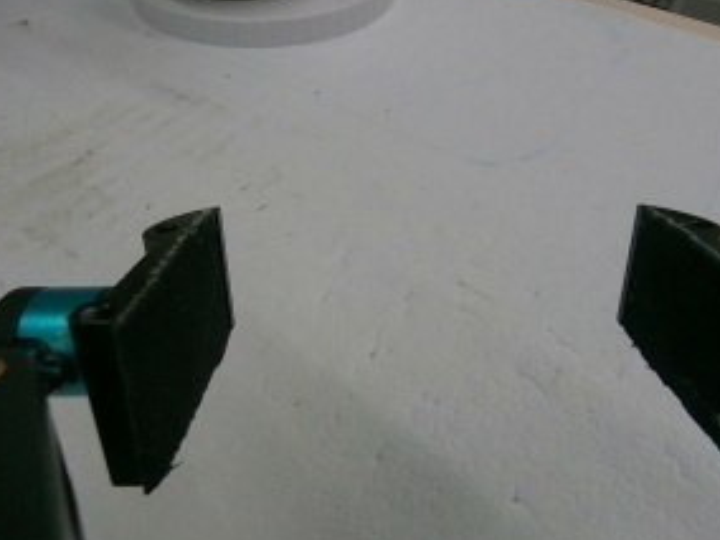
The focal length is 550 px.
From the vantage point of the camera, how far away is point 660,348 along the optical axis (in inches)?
3.78

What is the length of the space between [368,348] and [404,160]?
3.83 inches

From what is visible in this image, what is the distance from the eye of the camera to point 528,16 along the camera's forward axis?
0.34 meters

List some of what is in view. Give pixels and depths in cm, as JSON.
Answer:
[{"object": "white sheet", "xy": [417, 221], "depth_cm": 21.2}]

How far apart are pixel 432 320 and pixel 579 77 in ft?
0.61

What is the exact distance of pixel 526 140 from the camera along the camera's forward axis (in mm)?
248

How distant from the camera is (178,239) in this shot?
9.7 centimetres

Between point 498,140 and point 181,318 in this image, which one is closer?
point 181,318

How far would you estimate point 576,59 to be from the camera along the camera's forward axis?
30.0 centimetres

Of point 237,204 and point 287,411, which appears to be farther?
point 237,204

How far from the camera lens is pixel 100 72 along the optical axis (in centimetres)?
28.7

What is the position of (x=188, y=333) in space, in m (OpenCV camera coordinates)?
(-0.029, 0.011, 0.095)

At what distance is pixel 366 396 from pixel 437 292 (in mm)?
46

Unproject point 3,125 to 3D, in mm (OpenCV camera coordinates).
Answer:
(-161, -65, 254)

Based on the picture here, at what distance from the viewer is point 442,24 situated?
1.076 feet

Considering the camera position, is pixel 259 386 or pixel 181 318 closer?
pixel 181 318

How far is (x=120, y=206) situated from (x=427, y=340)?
0.429ft

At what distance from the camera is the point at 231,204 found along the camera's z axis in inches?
8.59
